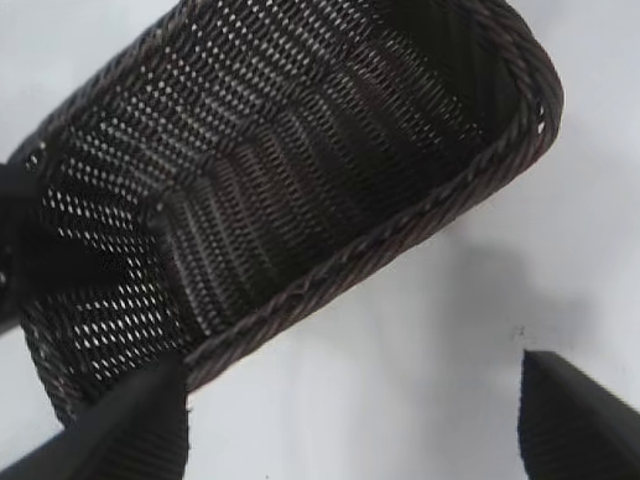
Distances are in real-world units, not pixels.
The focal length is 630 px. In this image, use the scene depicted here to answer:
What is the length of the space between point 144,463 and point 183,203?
34.2 centimetres

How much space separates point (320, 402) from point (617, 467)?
0.962 feet

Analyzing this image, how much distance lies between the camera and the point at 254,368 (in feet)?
1.297

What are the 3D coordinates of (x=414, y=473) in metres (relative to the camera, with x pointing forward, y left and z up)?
(0.329, -0.049, -0.121)

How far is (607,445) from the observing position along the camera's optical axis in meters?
0.086

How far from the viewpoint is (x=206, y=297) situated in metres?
0.404

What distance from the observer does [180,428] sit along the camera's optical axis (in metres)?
0.118

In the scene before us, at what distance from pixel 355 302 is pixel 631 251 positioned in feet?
0.493

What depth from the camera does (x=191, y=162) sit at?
1.386 ft

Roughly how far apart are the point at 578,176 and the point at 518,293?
0.228ft

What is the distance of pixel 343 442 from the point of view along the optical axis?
13.91 inches

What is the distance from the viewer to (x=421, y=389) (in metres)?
0.340

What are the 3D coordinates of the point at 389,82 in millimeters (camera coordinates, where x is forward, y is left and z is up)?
(382, -42, 95)

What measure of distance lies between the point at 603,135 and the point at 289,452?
0.806ft

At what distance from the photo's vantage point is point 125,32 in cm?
56.3

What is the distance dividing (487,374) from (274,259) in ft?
0.469

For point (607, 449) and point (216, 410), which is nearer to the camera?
point (607, 449)

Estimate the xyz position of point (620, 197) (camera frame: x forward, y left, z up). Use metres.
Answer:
(0.316, -0.151, 0.021)

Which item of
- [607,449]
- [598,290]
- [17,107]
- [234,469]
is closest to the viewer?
[607,449]

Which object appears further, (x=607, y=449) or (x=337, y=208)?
(x=337, y=208)

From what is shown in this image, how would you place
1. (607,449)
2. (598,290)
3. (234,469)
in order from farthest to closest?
(234,469) → (598,290) → (607,449)

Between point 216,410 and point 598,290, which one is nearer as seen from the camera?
point 598,290

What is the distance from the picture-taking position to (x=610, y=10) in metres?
0.347
